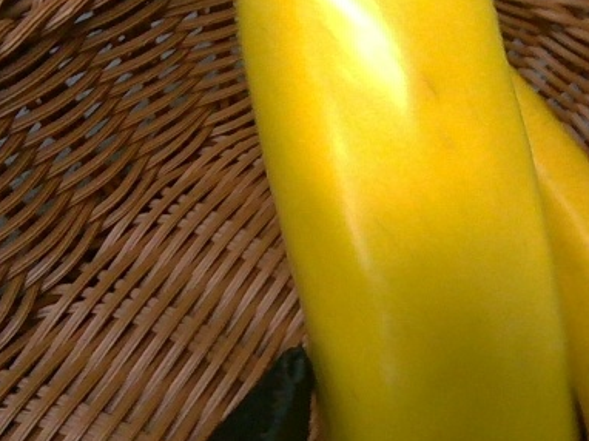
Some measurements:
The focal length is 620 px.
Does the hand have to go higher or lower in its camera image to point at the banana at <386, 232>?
up

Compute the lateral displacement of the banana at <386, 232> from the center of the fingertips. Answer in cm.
left 0.8 cm

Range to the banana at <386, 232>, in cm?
8.3 cm

